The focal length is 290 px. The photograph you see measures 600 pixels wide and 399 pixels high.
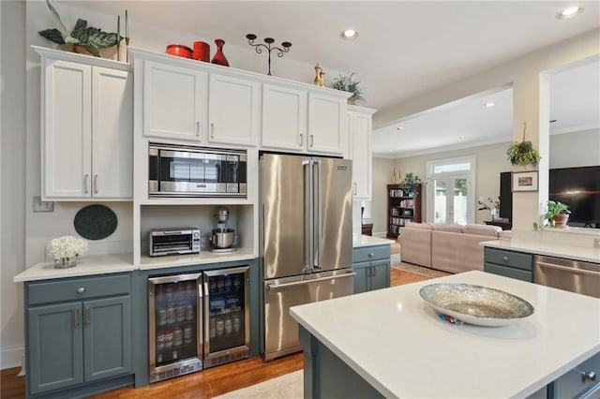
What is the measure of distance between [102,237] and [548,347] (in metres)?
2.92

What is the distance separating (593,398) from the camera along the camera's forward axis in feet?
3.55

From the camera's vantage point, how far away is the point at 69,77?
2113 mm

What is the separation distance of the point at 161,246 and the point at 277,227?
0.96 metres

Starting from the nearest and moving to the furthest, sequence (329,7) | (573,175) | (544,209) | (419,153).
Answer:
1. (329,7)
2. (544,209)
3. (573,175)
4. (419,153)

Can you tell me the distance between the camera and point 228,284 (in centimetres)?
252

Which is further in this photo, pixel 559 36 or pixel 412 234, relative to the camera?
pixel 412 234

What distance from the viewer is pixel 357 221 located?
12.7ft

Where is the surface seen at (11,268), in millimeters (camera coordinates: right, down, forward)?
(-2314, 553, 2338)

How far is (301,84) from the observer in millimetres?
2740

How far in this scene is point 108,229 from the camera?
97.7 inches

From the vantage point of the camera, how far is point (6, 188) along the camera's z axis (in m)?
2.32

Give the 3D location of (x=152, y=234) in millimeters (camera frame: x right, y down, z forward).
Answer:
(-1191, 284, 2350)

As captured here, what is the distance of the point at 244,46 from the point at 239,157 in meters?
1.31

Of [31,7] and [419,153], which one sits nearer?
[31,7]

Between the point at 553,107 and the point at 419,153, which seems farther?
the point at 419,153

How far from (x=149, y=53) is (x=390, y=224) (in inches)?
363

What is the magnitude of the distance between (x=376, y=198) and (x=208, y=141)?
27.6 feet

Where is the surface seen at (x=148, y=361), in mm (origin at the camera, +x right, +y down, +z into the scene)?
(-1122, 1198, 2158)

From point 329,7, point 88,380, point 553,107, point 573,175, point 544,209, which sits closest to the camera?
point 88,380

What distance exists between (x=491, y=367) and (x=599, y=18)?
3.31m

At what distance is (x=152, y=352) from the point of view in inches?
85.2

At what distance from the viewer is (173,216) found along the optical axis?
2.68m
